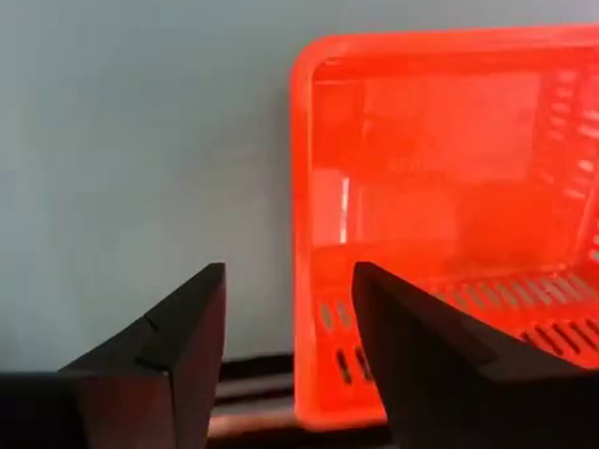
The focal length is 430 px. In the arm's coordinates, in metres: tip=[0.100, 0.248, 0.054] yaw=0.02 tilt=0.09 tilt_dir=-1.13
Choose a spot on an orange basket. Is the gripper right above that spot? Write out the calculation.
Orange basket: pixel (486, 137)
Where the gripper would land: (296, 263)
Offset right in the image ~ 0.077 m
Offset up in the image ~ 0.021 m
Image right, in the arm's axes = (cos(yaw), sin(yaw)) = (cos(0.02), sin(0.02)) = (1.000, 0.020)
Image up, in the arm's axes = (-sin(yaw), cos(yaw)) = (-0.020, 1.000)
Move = offset right * image right + offset up * image up = 0.077 * (1.000, 0.020) + 0.021 * (-0.020, 1.000) = (0.077, 0.023) m
New position = tip + move = (0.100, 0.248) + (0.077, 0.023) = (0.177, 0.271) m
Length of the move = sqrt(0.077**2 + 0.023**2) = 0.080 m
Lined up (within 0.02 m)? 0.080 >= 0.02, so no
